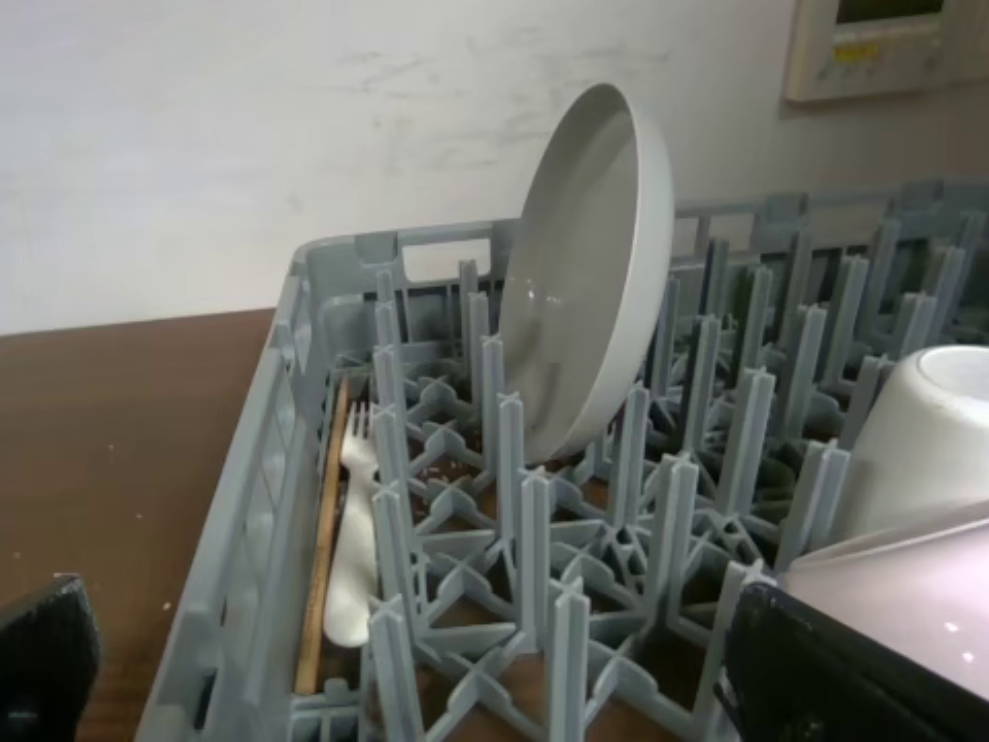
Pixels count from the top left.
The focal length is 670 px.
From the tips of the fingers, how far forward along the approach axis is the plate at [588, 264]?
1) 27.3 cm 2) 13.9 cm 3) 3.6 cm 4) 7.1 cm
1)
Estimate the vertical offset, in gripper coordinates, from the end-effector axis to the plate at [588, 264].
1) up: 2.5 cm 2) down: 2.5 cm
2)
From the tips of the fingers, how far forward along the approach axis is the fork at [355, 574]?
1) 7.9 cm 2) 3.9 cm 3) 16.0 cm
3)
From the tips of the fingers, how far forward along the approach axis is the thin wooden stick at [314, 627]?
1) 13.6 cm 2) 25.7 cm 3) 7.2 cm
1)
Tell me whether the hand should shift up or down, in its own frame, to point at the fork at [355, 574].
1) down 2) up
1)
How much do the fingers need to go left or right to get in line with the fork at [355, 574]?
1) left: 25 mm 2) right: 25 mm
1)
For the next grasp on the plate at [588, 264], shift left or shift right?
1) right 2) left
1)
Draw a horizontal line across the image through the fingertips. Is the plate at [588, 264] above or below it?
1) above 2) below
1)
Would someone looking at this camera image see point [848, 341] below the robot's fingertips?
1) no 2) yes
1)
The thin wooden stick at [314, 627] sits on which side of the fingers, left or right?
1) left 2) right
1)
